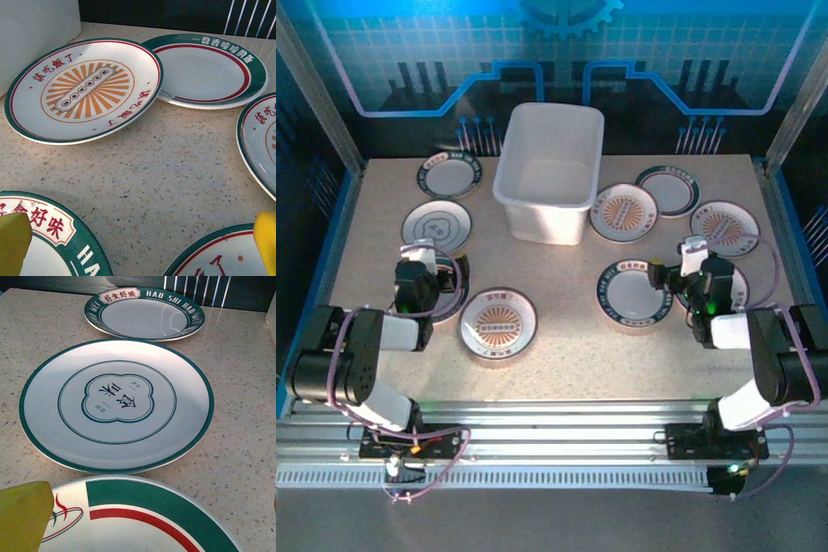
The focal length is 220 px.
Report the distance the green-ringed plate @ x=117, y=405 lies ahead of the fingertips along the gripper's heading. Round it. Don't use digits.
Fourteen centimetres.
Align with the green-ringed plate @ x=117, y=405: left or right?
Left.
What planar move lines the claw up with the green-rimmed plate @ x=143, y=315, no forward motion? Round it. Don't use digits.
Left: three centimetres; up: five centimetres.
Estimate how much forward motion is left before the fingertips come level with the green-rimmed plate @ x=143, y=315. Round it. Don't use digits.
Thirty-two centimetres.
